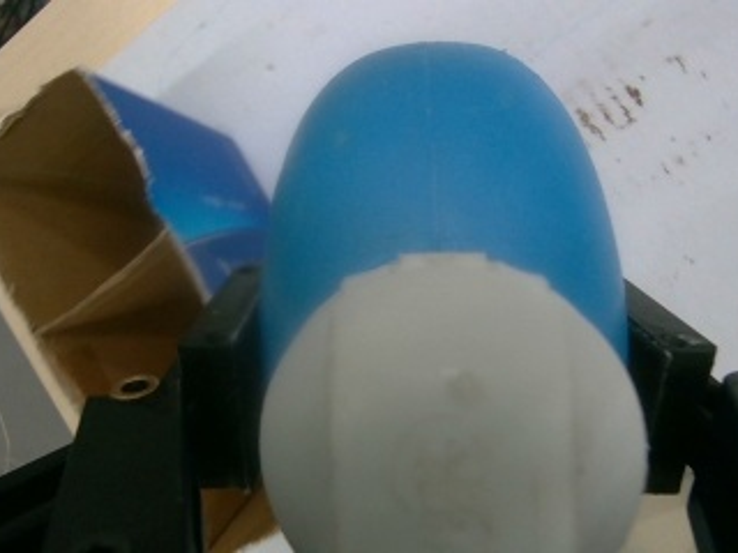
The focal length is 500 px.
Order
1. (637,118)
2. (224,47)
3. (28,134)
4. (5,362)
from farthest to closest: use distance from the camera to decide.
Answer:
(5,362), (224,47), (637,118), (28,134)

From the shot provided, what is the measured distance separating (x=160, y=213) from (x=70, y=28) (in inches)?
12.13

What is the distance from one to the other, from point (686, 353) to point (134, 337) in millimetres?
316

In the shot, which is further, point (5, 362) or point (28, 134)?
point (5, 362)

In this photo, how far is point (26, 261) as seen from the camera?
27.8 centimetres

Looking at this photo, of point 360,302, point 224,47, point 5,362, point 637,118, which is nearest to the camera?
point 360,302

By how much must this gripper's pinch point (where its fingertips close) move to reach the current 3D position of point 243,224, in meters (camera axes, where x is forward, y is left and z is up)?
(0.211, 0.092, 0.040)

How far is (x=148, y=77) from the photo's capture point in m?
0.411

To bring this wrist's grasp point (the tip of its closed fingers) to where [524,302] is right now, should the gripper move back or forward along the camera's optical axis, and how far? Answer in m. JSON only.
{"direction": "back", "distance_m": 0.052}

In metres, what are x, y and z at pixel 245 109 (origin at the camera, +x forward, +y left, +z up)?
(0.396, 0.098, 0.133)

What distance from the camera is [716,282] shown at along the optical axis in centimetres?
33.6

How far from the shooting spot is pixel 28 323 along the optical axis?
0.260 meters

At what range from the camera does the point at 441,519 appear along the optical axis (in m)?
0.053

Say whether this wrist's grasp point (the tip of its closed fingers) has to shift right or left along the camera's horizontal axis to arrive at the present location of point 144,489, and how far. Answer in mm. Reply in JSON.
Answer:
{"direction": "left", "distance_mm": 36}

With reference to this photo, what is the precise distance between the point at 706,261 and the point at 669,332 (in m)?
0.317

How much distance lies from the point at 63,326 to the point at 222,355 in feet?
0.776

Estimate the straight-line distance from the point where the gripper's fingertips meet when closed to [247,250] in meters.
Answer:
0.214

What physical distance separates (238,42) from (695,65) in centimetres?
32.9

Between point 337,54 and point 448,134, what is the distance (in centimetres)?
33.8

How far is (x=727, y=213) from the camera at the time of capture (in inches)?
13.05

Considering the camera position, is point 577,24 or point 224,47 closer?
point 577,24

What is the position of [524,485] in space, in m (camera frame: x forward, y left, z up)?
(0.054, -0.017, -0.023)

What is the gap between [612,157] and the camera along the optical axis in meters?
0.344

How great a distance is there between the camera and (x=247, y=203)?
13.84 inches

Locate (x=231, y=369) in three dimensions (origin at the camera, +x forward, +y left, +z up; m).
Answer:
(0.073, 0.020, -0.014)

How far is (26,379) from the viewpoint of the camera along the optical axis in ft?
4.145

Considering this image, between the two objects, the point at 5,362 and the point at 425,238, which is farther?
the point at 5,362
